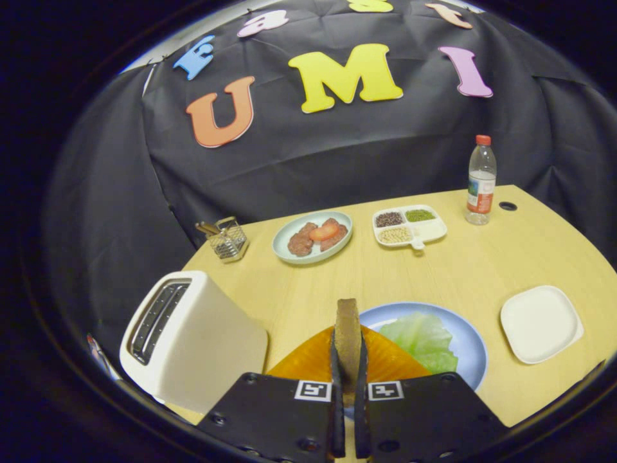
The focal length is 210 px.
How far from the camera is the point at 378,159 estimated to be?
64.8 centimetres

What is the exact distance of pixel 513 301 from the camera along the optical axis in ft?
0.56

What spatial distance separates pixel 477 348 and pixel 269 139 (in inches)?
32.59

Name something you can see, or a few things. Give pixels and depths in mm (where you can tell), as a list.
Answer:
- blue plate (472, 350): 144 mm
- wire holder (227, 241)
- white toaster (196, 341)
- clear bottle (482, 182)
- pale wooden bench (452, 269): 295 mm
- square white tray (540, 323)

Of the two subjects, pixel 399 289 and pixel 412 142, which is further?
pixel 412 142

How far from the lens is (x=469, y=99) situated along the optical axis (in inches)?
16.66

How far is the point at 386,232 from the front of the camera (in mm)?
445

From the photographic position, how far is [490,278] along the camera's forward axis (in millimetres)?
240

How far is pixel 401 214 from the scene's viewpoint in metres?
0.50

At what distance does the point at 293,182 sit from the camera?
2.429 ft

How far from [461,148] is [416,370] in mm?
823

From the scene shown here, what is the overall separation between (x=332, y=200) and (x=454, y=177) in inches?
19.28

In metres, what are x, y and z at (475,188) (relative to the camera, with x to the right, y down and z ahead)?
(0.352, -0.114, 0.329)

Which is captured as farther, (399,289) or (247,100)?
(247,100)

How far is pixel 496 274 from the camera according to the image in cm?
23.8

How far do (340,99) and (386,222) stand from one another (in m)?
0.51

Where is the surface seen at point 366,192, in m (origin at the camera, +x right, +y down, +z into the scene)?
(0.207, -0.164, 0.721)
